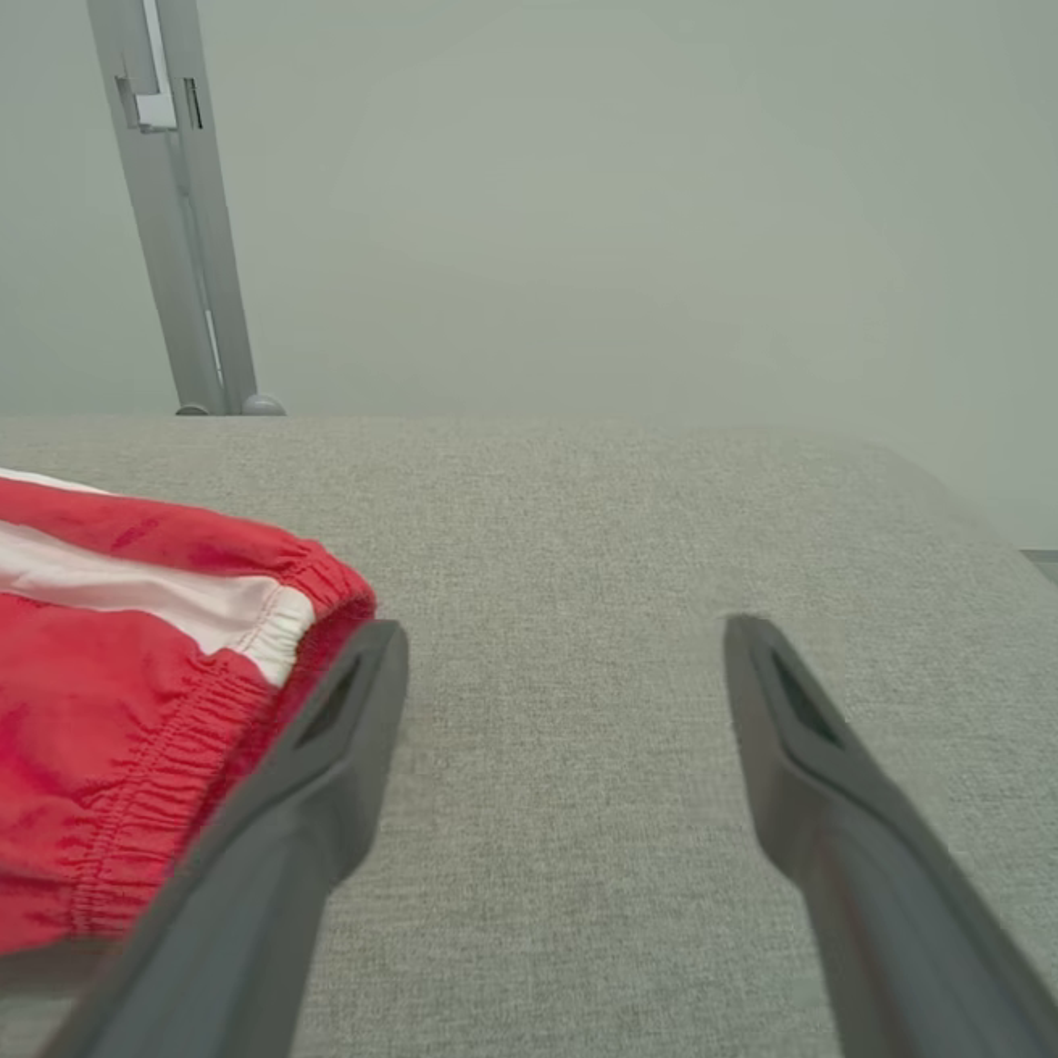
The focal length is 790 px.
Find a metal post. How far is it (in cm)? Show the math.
Location: (173, 212)
Edges: (135, 215), (225, 197)
Size in the image = √((225 - 135)² + (215 - 197)²) = 92 px
Real size ≈ 7.1 cm
Depth = focal length × real size / size in the image = 790 × 7.1 / 92 = 61.0 cm
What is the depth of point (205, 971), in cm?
6.3
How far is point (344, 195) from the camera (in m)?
0.62
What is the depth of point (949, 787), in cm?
25.8
